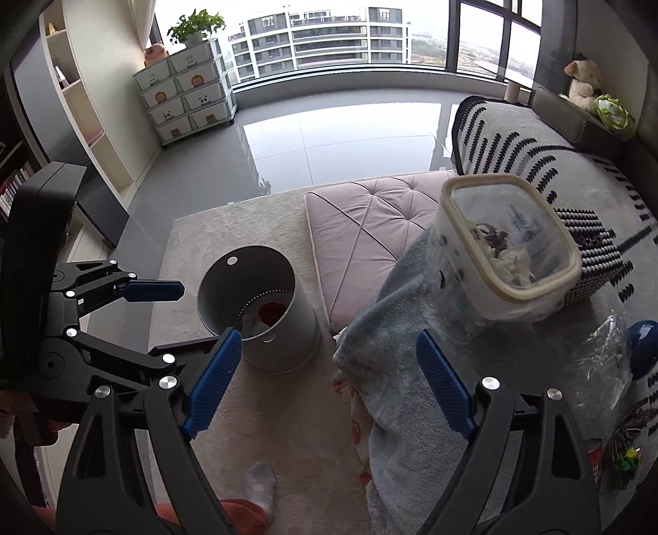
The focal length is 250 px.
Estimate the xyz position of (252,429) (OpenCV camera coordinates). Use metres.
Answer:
(-0.208, 0.451, 0.563)

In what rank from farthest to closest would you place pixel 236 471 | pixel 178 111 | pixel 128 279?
pixel 178 111 → pixel 236 471 → pixel 128 279

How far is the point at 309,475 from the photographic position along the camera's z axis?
19.01 inches

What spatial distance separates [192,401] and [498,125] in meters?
0.962

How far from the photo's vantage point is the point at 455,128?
0.819m

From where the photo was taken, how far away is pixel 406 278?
36.1 cm

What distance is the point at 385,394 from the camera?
323 mm

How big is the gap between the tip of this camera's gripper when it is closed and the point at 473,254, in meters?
0.137

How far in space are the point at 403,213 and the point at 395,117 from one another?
1132mm

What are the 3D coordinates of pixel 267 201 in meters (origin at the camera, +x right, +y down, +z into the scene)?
(-0.266, -0.276, 1.060)

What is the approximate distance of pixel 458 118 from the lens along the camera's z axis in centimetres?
77.5

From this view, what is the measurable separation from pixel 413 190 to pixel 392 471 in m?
0.870

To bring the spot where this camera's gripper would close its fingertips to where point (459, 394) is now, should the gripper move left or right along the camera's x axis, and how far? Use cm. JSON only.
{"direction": "right", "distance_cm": 4.3}

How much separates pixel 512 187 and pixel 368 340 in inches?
11.54

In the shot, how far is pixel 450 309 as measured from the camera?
10.21 inches

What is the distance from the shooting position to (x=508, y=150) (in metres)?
0.590

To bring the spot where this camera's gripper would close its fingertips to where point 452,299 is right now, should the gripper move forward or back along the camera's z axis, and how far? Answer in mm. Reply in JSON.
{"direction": "forward", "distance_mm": 114}

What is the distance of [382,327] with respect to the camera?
34.5 cm

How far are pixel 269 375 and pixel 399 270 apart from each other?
49.4 cm

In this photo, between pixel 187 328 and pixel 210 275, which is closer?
pixel 210 275

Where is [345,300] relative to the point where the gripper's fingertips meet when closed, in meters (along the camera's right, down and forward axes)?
(0.043, 0.055, 0.525)

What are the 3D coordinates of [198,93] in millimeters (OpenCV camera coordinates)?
(-974, -1285, 1385)

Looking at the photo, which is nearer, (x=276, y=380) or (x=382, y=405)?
(x=382, y=405)

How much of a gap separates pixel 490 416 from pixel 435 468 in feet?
0.761

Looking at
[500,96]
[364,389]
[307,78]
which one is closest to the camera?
[364,389]

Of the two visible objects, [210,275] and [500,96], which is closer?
[210,275]

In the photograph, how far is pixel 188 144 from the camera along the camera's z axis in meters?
1.623
